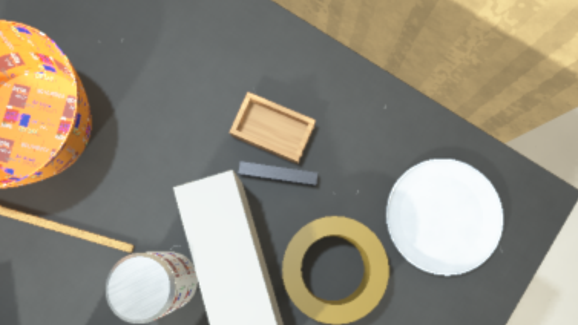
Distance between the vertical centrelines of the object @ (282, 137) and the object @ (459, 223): 23 centimetres
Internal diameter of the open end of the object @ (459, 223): 13 centimetres
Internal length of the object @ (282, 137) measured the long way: 8 centimetres
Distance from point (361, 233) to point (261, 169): 14 centimetres
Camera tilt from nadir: 10°
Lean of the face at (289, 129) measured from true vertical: 89°
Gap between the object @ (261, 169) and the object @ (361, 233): 4 centimetres
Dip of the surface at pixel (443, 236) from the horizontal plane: 0°
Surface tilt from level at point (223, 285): 0°
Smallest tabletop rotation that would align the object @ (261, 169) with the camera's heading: 80°
